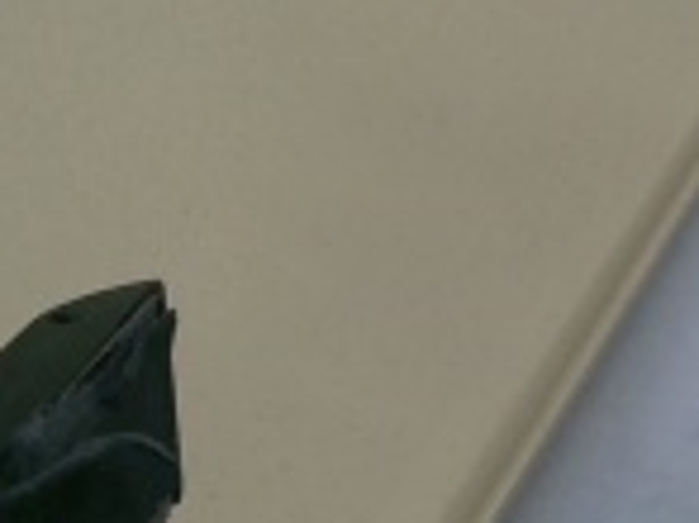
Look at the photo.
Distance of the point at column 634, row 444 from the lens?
16.4 centimeters.
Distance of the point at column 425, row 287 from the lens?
18.6 centimeters.
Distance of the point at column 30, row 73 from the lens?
22.6 centimeters.
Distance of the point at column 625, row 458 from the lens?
16.3 centimeters.
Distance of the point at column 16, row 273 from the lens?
20.0 centimeters.
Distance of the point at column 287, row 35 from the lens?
22.1 centimeters.
